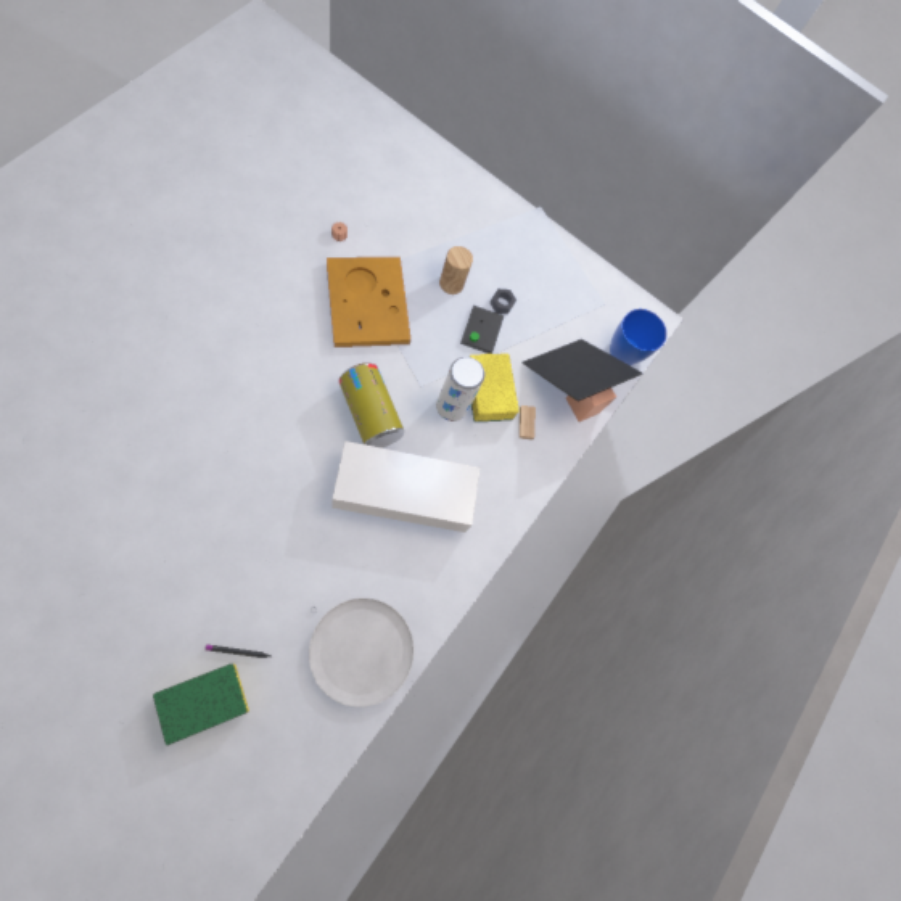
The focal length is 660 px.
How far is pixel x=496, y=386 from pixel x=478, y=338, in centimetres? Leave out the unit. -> 11
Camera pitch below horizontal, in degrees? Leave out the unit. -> 69
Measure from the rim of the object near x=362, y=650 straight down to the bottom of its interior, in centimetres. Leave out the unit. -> 1
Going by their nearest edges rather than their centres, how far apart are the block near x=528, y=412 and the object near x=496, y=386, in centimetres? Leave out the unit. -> 1
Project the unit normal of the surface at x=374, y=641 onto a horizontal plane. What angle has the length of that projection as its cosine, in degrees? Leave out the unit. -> 90
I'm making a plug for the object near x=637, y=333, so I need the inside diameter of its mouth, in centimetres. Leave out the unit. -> 8
